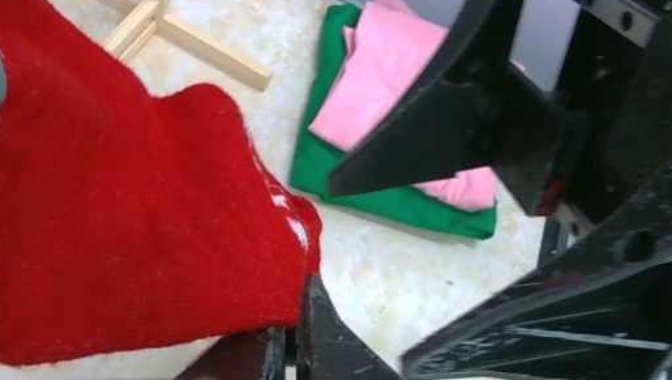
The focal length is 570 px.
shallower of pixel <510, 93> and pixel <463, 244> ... Pixel <510, 93>
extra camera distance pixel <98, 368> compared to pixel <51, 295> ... 32 cm
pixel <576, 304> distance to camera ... 17 cm
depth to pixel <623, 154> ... 19 cm
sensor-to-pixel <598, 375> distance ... 19 cm
